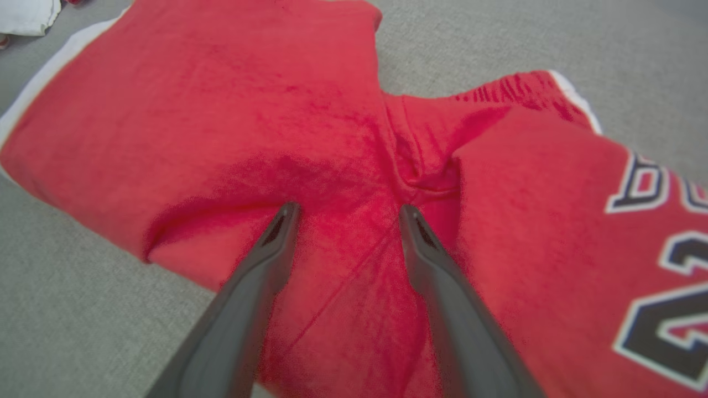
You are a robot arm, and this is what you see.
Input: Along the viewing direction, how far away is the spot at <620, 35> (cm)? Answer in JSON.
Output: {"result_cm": 17.1}
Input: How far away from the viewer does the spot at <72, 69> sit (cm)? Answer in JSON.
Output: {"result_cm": 13.0}
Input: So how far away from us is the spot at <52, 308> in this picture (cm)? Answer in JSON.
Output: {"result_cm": 10.9}
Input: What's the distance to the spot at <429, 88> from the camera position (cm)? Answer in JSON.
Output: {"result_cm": 14.4}
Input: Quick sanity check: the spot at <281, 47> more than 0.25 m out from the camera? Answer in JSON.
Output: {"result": false}
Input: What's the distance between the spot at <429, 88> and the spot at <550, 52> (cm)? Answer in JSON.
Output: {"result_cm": 8.4}
